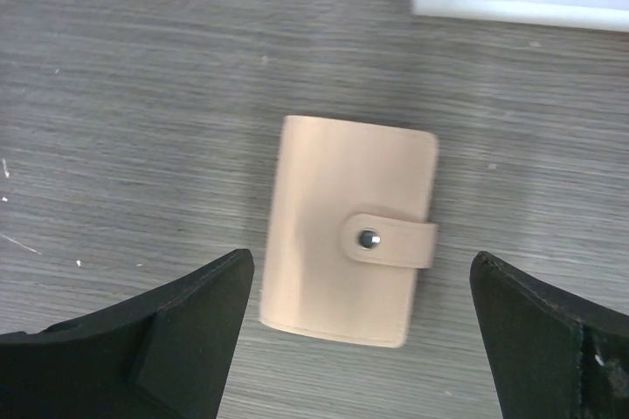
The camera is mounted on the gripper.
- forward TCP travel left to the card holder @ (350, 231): 2.4 cm.
